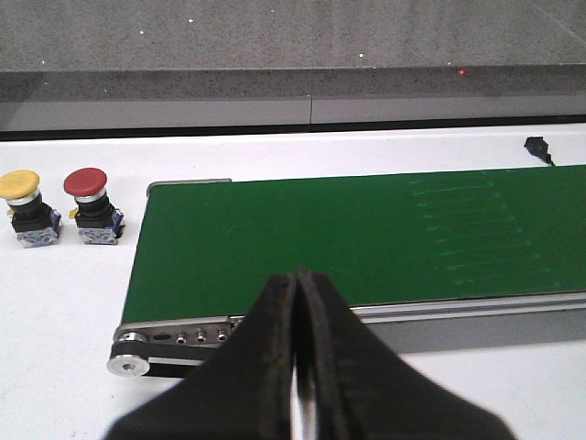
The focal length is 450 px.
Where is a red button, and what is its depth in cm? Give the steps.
Pixel: (87, 183)
Edges: (63, 182), (106, 182)
Apparent span = 106 − 63 = 43 px
True span ≈ 3.9 cm
Distance from the camera = focal length × true span / apparent span = 450 × 3.9 / 43 = 40.8 cm
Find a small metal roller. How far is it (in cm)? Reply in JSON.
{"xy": [129, 366], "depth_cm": 30.4}
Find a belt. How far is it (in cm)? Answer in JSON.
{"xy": [366, 238], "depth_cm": 38.2}
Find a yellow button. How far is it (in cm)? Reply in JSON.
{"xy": [23, 186], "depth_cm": 41.6}
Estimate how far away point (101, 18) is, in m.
0.655
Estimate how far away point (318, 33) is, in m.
0.629
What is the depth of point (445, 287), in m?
0.346
